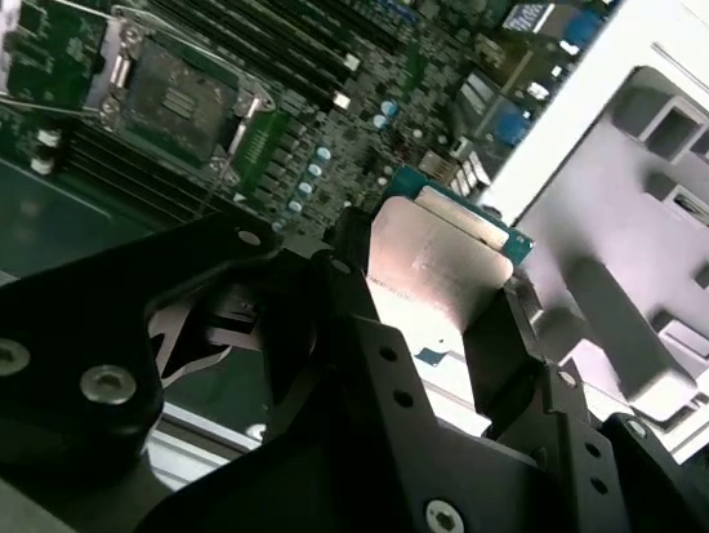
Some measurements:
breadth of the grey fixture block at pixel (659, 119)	51 millimetres
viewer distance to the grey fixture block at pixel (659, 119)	295 millimetres
